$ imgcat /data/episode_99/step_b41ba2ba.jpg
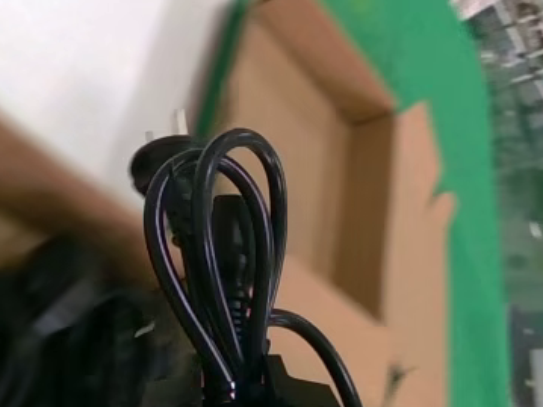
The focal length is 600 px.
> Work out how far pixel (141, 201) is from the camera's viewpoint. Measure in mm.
375
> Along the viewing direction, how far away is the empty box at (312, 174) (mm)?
546
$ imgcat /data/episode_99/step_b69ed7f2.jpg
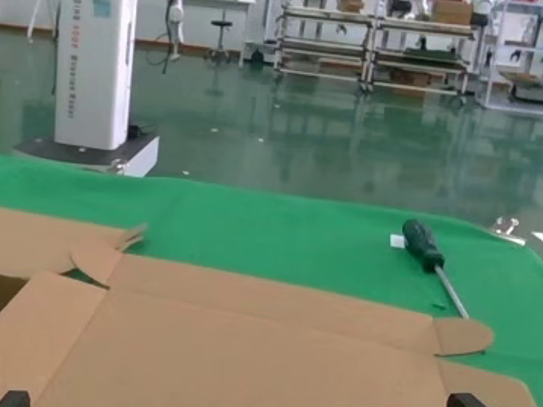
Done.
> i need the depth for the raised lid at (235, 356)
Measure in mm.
384
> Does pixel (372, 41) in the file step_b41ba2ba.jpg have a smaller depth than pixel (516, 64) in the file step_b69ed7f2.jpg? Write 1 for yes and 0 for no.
1
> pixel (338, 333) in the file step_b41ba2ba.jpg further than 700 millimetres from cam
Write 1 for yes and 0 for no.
0
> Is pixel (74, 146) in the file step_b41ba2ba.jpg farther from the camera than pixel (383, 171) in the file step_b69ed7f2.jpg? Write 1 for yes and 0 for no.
0
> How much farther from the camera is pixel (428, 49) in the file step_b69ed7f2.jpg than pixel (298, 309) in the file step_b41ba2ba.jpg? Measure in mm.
5817
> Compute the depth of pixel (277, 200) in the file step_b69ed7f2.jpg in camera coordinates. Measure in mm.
798
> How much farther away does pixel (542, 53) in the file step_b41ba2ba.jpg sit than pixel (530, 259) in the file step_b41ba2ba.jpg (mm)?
1055
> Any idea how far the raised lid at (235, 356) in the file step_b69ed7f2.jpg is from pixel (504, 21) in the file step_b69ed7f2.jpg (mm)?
6342
